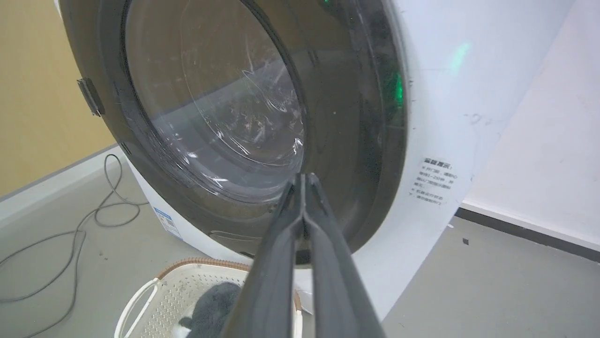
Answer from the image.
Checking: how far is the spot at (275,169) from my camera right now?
About 13.7 inches.
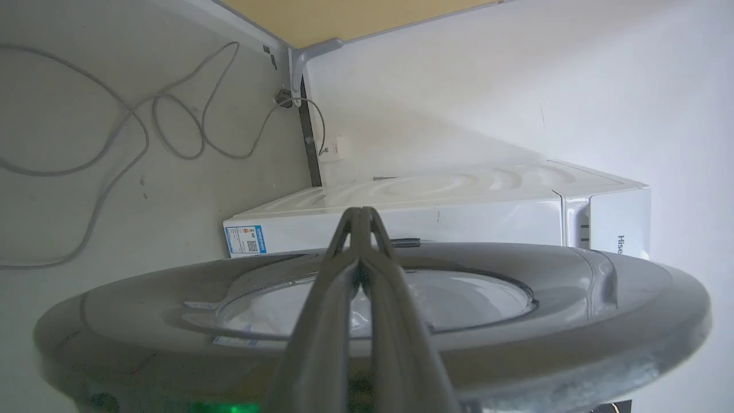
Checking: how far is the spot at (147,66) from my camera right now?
About 22.1 inches.
